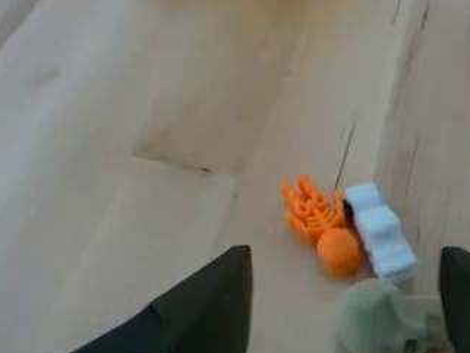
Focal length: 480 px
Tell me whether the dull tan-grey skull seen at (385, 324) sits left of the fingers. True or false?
false
